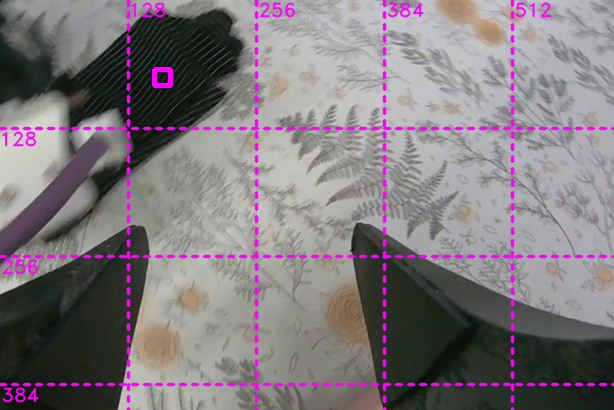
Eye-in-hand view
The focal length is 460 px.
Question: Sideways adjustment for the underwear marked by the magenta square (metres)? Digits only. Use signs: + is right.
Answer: -0.072

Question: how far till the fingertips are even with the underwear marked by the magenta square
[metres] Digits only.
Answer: 0.226

